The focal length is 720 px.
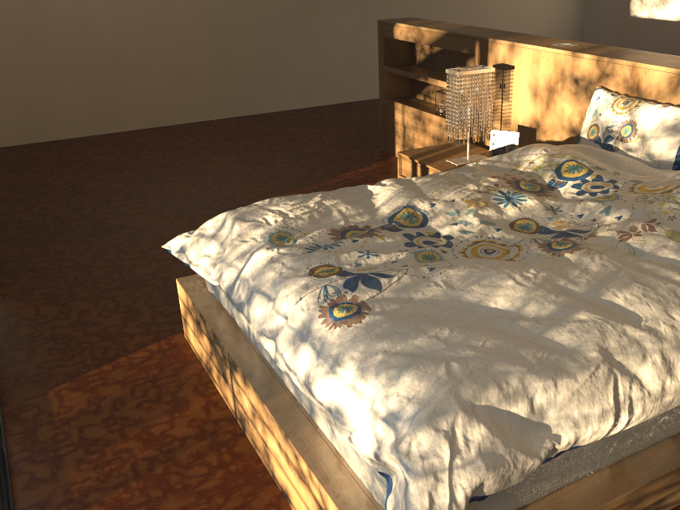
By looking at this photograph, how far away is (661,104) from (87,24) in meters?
4.76

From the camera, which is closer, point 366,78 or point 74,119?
point 74,119

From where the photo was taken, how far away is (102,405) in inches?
103

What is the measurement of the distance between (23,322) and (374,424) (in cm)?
219

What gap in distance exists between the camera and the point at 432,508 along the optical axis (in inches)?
54.6

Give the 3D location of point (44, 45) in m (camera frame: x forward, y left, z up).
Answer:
(5.97, 2.36, 1.69)

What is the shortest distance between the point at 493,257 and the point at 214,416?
3.64ft

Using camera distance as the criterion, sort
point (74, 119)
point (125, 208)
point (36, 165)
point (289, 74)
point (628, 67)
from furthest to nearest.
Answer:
point (289, 74) → point (74, 119) → point (36, 165) → point (125, 208) → point (628, 67)

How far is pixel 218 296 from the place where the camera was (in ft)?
8.85

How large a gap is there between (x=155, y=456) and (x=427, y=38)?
3337 mm

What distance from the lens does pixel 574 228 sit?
241 cm

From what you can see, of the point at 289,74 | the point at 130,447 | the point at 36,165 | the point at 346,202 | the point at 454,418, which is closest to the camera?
the point at 454,418

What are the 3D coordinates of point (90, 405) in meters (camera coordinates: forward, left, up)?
(2.63, 0.89, -0.53)

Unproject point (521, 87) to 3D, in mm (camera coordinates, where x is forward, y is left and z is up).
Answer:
(3937, -1015, 938)

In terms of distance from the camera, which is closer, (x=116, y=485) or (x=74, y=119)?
(x=116, y=485)

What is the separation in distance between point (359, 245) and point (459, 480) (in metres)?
1.04

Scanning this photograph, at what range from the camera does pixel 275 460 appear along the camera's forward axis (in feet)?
6.98

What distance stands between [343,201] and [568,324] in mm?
1147

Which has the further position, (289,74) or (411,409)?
(289,74)

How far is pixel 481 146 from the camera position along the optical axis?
4393 mm

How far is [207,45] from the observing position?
6.52 meters

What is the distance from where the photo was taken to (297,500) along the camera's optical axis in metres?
2.01

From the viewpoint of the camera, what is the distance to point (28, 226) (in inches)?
171
